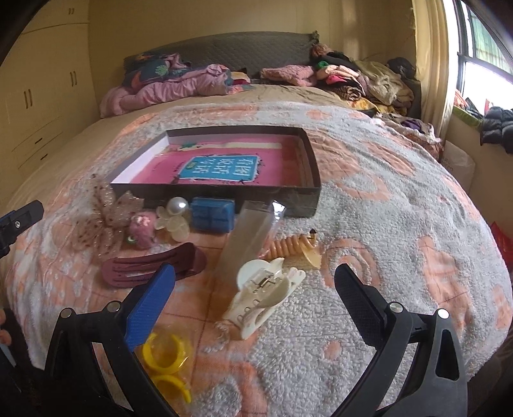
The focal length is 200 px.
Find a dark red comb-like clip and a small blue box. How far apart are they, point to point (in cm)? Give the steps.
Dark red comb-like clip: pixel (125, 272), depth ≈ 15.5 cm
Small blue box: pixel (212, 215), depth ≈ 18.9 cm
Difference in the image plane ≈ 10.2 cm
Depth difference = 18.9 - 15.5 = 3.4 cm
Distance = √(difference in the image plane² + depth difference²) = √(10.2² + 3.4²) = 10.8 cm
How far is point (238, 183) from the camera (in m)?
0.269
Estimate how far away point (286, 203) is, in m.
0.206
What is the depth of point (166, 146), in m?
0.398
